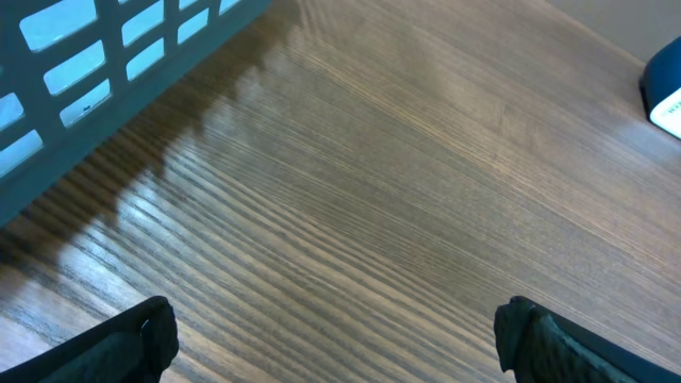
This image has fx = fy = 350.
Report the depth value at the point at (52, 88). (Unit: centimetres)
13.4 centimetres

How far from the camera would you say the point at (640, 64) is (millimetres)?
510 millimetres

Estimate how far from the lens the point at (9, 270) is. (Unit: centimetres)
15.6 centimetres

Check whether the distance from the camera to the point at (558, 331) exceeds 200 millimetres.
no

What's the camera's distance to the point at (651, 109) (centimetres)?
42.8 centimetres

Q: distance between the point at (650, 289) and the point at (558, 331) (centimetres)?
30.8 centimetres

